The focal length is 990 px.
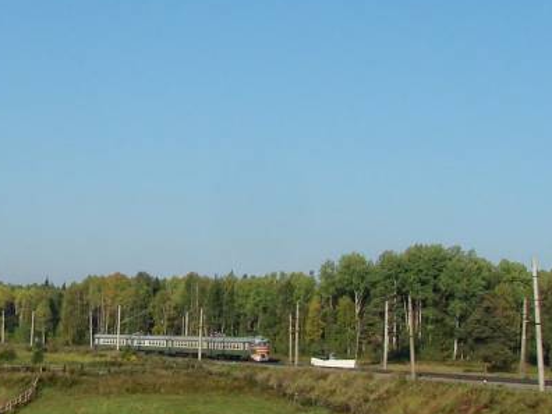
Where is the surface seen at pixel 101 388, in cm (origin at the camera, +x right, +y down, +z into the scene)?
(-1340, 1390, 7536)

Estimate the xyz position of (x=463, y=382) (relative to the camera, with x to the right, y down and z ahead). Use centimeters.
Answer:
(999, 947, 5517)

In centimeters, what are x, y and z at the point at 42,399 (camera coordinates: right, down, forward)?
(-1648, 1362, 6911)

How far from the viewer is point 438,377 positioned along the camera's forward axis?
231ft

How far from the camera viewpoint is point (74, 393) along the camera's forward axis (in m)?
73.2

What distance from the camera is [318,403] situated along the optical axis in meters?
64.1

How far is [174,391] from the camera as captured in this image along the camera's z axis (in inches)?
2955

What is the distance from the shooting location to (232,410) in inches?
2463

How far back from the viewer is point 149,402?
67144 millimetres

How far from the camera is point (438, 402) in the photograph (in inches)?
2008

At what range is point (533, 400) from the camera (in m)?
42.5

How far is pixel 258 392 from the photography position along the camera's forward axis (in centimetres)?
7605
